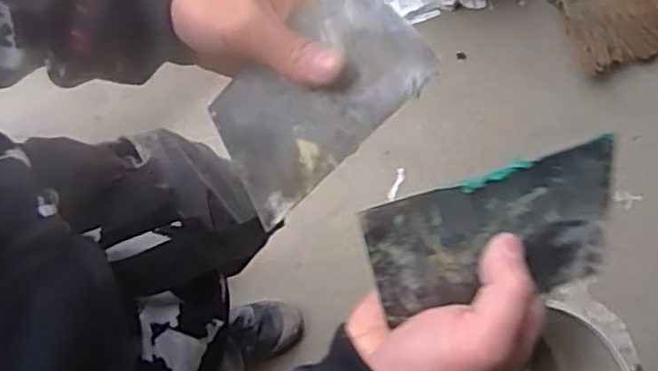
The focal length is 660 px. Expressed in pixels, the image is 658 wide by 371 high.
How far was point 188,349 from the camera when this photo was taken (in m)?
0.486

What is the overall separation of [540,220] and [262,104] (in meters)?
0.148

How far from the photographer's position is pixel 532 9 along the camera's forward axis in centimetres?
145.0

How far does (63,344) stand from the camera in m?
0.303

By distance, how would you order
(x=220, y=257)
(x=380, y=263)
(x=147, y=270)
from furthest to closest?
(x=220, y=257)
(x=147, y=270)
(x=380, y=263)

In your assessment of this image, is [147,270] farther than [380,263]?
Yes

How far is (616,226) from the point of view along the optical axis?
1.399 metres

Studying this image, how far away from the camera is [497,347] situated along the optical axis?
29.3cm

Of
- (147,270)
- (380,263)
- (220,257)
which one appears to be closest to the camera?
(380,263)

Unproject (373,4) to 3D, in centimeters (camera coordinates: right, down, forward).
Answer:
(2.2, -9.2, 32.5)

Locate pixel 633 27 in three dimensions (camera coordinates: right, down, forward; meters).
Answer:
(0.668, -0.351, 1.430)

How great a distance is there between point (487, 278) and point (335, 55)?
0.124m

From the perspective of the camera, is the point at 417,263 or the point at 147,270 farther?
the point at 147,270

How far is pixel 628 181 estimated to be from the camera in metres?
1.455

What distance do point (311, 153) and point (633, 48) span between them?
1.305m

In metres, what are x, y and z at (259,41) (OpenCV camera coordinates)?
(-0.034, -0.070, 0.313)

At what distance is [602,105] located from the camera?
1.460 metres

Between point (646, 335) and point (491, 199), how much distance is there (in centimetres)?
122.9

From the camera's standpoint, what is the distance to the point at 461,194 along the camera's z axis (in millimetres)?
306

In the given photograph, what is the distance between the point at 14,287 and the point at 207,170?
1.593 feet

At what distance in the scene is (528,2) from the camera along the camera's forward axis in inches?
57.29

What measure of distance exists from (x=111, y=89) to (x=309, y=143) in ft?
3.924
